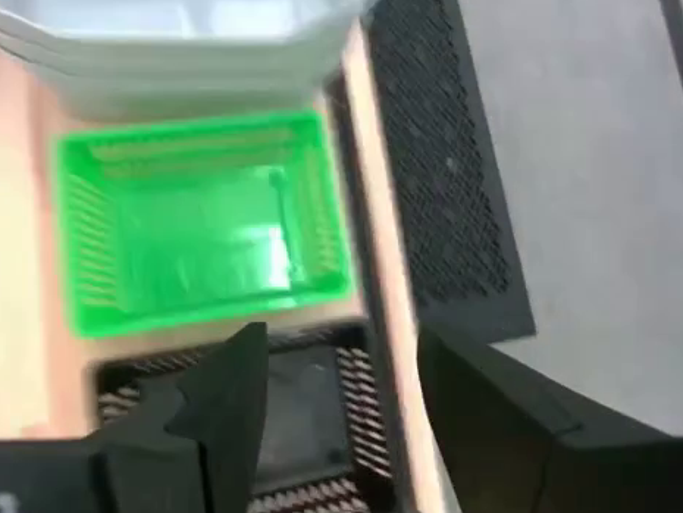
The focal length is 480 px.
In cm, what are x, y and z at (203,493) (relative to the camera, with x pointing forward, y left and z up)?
(5.9, 1.8, -3.0)

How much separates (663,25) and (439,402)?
2.03 m

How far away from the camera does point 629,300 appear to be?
1464 mm

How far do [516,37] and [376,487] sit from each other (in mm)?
1558

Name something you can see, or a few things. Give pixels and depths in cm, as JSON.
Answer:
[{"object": "black basket", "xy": [310, 410], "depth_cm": 30.2}]

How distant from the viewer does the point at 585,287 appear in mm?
1434

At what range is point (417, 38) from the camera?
754mm

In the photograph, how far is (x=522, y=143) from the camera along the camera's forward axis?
1.46 metres

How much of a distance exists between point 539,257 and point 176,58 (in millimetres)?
1345

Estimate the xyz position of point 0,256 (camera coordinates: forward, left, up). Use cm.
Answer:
(32.4, 25.3, 0.0)

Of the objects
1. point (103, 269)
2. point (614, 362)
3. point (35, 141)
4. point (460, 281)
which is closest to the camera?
point (103, 269)

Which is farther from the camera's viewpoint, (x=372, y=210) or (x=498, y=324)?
(x=498, y=324)

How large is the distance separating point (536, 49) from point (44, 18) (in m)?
1.52

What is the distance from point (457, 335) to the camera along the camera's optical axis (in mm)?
95

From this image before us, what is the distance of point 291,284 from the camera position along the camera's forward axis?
13.17 inches

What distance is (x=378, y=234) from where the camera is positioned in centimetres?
38.1

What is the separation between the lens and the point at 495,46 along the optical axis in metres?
1.49

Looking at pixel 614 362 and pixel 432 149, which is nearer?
pixel 432 149
